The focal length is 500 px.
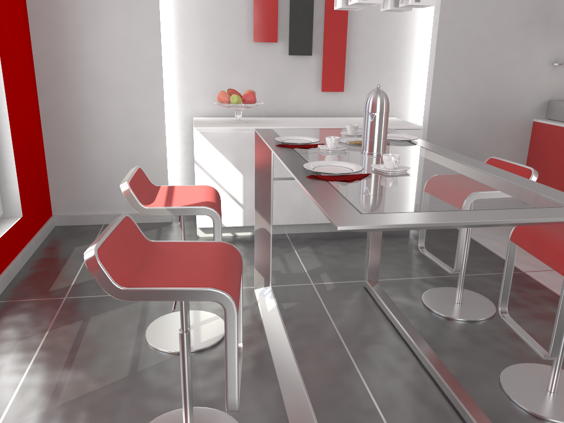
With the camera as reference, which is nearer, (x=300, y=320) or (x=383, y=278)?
(x=300, y=320)

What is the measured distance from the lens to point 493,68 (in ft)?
14.6

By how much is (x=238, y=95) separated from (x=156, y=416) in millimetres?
2523

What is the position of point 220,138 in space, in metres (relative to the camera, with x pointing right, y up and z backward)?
(-0.46, 0.54, -3.75)

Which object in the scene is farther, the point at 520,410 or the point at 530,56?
the point at 530,56

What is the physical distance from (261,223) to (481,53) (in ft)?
9.06

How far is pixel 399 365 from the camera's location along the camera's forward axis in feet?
7.78

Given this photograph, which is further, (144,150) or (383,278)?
(144,150)

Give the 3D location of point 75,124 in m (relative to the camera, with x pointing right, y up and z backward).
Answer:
(-1.64, 0.69, -3.99)

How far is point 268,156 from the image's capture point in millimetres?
2820

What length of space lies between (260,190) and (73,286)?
52.5 inches

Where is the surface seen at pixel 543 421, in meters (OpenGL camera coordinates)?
(1.06, -0.85, -2.03)

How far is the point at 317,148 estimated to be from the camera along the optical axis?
2.22 meters

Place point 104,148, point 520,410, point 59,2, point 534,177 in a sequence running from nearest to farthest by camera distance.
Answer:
point 520,410 < point 534,177 < point 59,2 < point 104,148

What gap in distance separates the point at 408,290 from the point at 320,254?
0.77 metres

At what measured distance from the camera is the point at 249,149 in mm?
3809

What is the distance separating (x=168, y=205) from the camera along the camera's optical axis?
2.24 m

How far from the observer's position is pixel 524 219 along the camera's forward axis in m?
1.29

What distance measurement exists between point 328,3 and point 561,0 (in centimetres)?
205

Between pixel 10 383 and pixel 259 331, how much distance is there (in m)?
1.17

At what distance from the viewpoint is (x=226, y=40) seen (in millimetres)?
4195

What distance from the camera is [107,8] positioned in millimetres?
3787

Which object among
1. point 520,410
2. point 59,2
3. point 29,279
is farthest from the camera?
point 59,2
